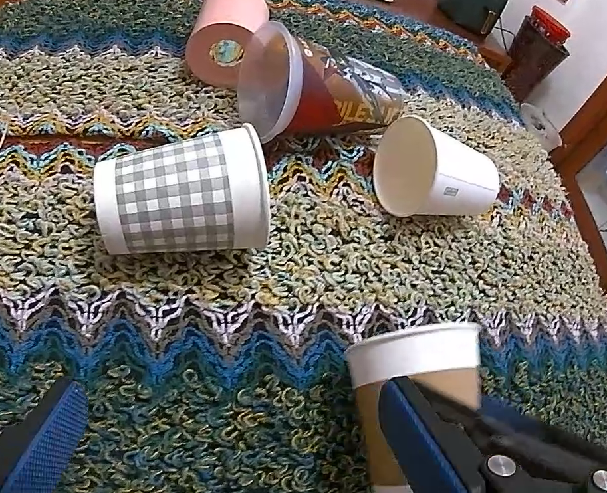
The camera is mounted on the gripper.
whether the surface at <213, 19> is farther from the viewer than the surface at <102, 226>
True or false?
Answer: True
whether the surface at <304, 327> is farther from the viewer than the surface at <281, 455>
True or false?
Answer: True
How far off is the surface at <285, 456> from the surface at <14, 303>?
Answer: 6.8 inches
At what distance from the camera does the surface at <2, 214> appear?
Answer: 8.1 inches
